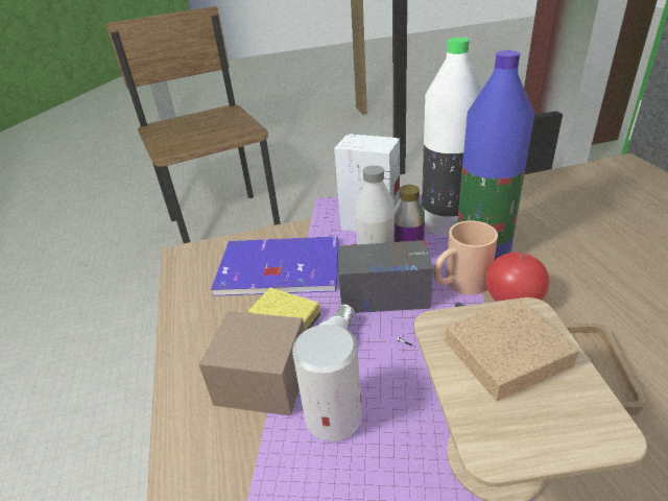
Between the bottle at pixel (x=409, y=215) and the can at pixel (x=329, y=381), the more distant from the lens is the bottle.
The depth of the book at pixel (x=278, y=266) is 78.0 centimetres.
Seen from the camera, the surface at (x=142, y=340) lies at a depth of 161.5 centimetres.
